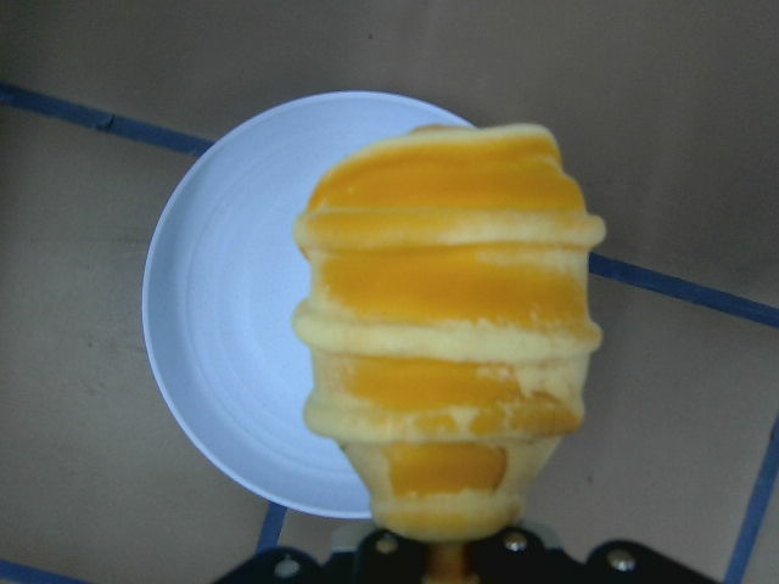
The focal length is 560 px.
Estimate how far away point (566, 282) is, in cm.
10.9
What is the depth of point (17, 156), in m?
0.277
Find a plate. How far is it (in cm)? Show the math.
Position in the image: (225, 276)
Opposite edges: (234, 478), (333, 93)
Apparent size = sqrt((333 - 234)**2 + (478 - 93)**2) = 398 px
Actual size ~ 18.5 cm
Distance from the camera = focal length * actual size / apparent size = 560 * 18.5 / 398 = 26.0 cm
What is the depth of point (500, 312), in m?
0.104
